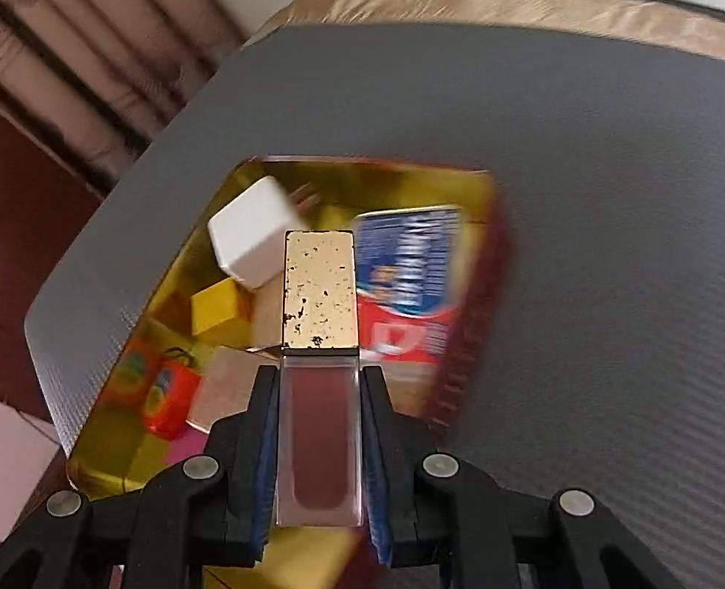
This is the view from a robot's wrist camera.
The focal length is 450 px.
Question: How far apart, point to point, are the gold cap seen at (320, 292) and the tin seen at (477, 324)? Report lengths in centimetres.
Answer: Approx. 11.5 cm.

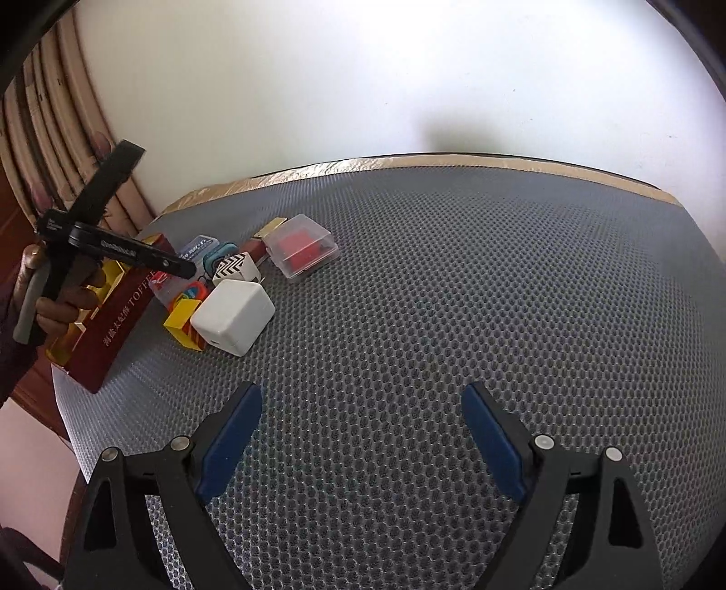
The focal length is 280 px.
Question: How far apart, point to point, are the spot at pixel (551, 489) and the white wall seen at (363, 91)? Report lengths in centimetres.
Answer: Approx. 49.1 cm.

